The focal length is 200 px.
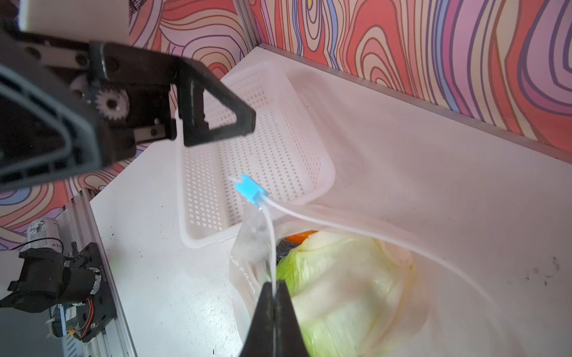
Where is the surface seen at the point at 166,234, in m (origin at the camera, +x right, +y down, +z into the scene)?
(-0.245, 0.121, 0.456)

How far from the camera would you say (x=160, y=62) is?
0.146m

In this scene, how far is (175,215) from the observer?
0.475m

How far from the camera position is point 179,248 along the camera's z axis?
432 millimetres

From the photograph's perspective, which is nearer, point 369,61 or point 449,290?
point 449,290

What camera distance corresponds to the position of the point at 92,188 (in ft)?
2.088

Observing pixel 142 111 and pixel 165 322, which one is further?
pixel 165 322

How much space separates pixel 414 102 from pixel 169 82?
0.496 meters

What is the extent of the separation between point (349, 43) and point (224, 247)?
20.94 inches

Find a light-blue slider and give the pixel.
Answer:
(251, 189)

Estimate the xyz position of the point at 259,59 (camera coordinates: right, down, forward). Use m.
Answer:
(-0.051, -0.367, 0.664)

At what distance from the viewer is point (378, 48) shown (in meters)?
0.447

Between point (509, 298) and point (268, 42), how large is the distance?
817mm

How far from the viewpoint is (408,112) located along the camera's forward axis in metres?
0.428

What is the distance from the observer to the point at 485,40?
321mm

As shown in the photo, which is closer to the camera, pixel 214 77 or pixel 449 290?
pixel 214 77

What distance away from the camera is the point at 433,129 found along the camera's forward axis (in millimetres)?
396

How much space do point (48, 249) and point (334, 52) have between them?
0.753 metres
